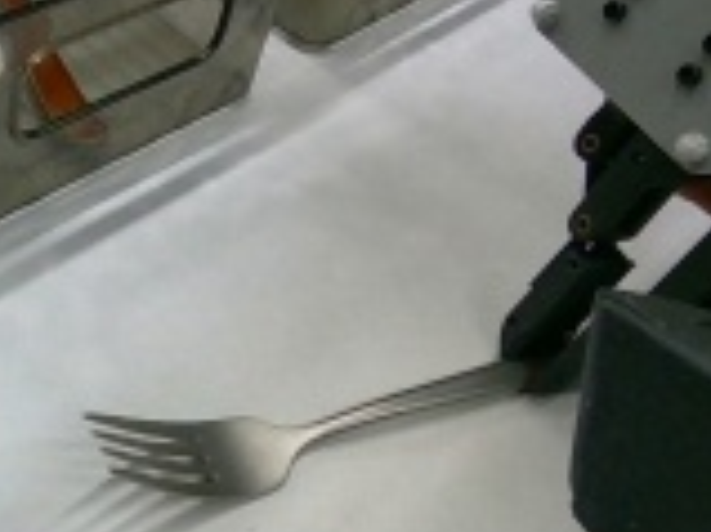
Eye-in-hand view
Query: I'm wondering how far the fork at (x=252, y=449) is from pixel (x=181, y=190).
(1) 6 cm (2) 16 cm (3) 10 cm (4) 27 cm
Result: 3
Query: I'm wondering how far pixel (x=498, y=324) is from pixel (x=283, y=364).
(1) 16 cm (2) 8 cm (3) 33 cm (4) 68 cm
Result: 2
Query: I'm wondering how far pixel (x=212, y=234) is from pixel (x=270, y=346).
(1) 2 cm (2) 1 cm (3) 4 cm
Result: 3
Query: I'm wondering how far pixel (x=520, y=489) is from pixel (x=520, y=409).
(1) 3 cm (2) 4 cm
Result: 1
